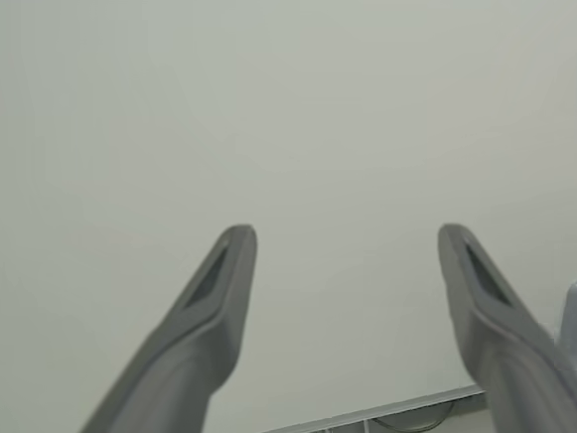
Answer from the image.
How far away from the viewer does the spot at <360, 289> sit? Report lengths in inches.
25.2 in
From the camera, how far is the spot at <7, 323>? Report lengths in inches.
22.9 in
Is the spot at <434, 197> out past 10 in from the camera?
Yes
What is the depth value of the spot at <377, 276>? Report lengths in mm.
639 mm
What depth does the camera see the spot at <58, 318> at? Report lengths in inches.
23.2 in
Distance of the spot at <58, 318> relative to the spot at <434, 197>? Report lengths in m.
0.466 m
